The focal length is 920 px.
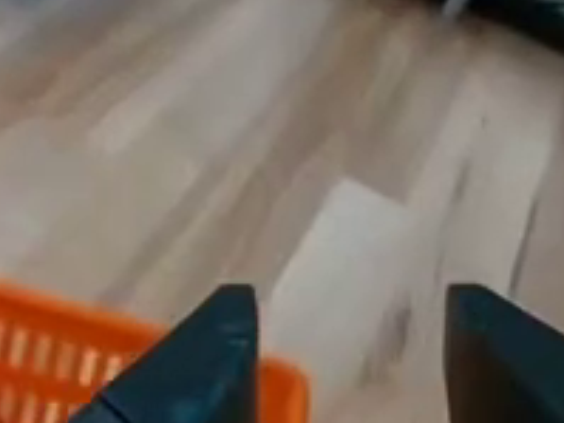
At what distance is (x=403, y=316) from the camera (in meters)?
0.379

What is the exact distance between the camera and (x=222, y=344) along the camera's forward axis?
85mm

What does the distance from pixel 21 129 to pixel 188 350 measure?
32.7 cm

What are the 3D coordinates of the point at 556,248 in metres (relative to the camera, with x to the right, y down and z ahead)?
(0.130, 0.017, 0.436)

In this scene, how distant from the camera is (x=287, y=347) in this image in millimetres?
350

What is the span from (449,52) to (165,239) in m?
0.241

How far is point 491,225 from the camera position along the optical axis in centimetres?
43.4

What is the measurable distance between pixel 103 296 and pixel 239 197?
83 millimetres

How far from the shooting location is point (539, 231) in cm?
44.2

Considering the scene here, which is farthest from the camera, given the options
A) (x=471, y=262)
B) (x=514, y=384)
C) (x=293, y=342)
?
(x=471, y=262)

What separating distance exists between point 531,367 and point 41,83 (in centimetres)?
36.4

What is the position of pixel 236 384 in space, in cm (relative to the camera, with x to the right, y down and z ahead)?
(-0.4, 1.5, 7.9)

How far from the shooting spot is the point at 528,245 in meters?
0.432

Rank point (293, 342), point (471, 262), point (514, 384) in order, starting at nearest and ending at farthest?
point (514, 384)
point (293, 342)
point (471, 262)

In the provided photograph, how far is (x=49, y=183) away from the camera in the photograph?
373mm

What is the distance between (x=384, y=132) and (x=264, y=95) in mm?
63

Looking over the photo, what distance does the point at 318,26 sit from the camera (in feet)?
1.677

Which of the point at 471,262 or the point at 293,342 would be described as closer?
the point at 293,342

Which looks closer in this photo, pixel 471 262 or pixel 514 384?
pixel 514 384

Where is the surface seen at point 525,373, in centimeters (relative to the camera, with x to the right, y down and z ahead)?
(2.1, 1.4, 8.1)

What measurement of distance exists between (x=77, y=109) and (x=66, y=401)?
6.65 inches

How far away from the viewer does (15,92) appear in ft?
1.329
